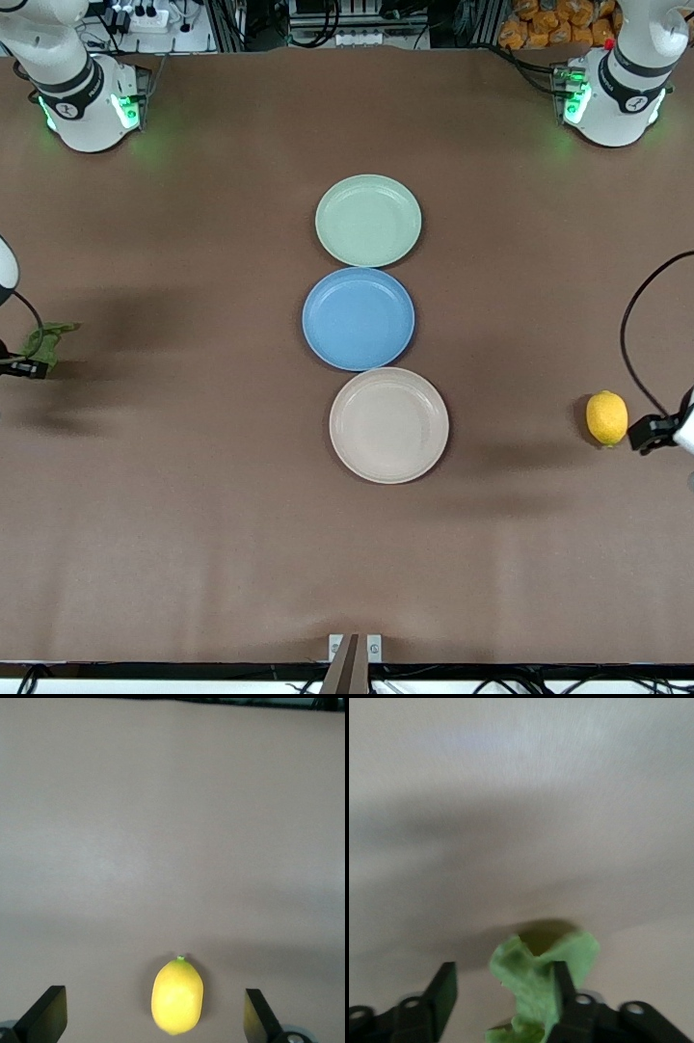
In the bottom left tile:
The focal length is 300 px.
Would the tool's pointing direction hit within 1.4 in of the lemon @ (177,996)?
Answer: No
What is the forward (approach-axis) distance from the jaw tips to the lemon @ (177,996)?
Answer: The axial distance from the jaws to the lemon @ (177,996) is 0.178 m.
